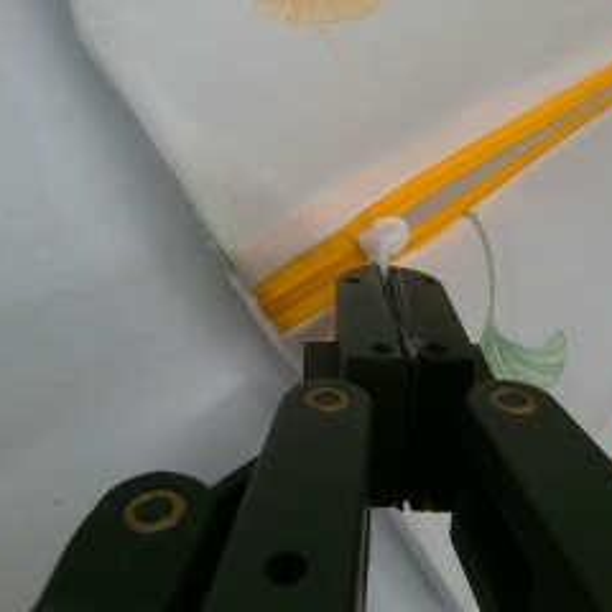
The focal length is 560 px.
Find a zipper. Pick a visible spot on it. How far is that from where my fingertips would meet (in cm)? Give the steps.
Where the fingertips would meet: at (378, 315), depth ≈ 11.2 cm
Zipper: at (294, 294), depth ≈ 12.7 cm
Ahead = object depth - fingertip depth = 12.7 - 11.2 = 1.5 cm
Right of the fingertips ≈ -1.8 cm
Down from the fingertips ≈ -0.5 cm
Straight-line distance = √(ahead² + right² + down²) = √(1.5² + (-1.8)² + (-0.5)²) = 2.4 cm
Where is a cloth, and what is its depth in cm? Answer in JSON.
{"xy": [337, 116], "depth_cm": 15.8}
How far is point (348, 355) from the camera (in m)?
0.08
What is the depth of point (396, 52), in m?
0.17
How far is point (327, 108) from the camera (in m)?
0.16
